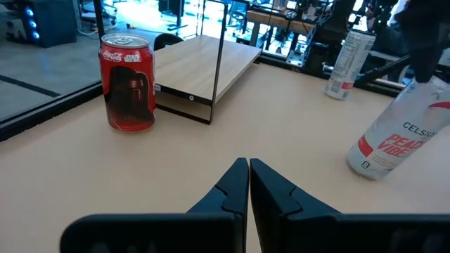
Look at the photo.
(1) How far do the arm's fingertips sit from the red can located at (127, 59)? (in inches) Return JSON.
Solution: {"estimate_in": 8.5}
